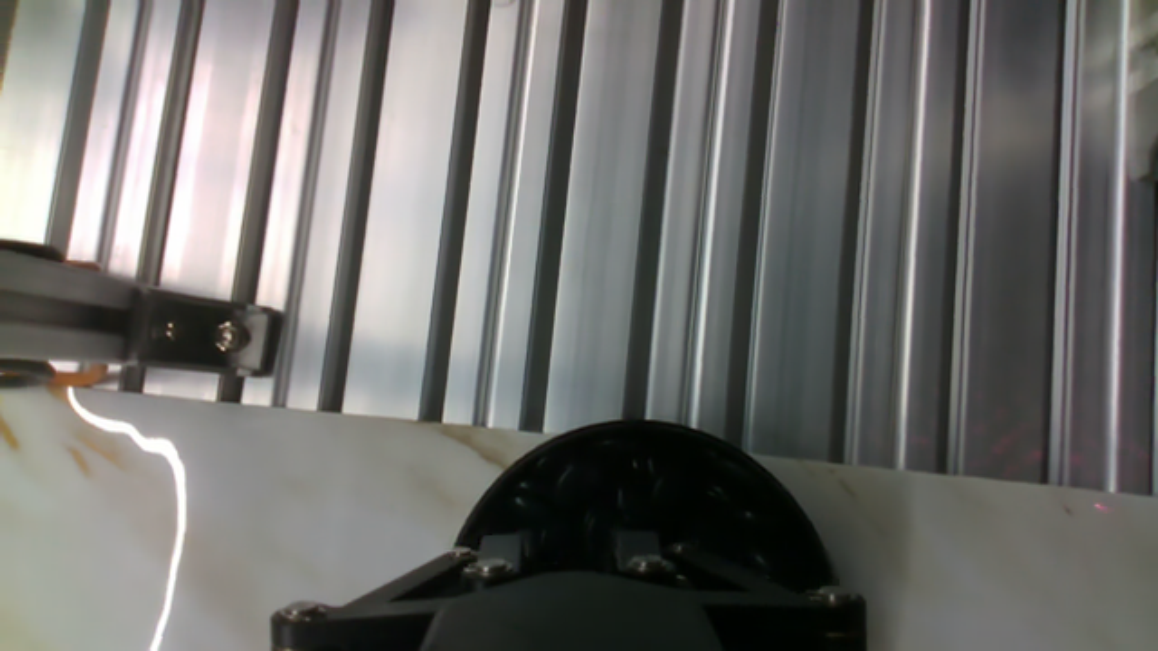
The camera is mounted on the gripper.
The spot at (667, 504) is 3.8cm above the table.
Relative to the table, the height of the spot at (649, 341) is 0.0cm.
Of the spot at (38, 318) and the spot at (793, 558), the spot at (38, 318) is higher.
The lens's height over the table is 32.1cm.
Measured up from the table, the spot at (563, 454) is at 4.3cm.
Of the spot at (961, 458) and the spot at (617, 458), the spot at (617, 458) is higher.
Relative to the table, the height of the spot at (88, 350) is 5.5cm.
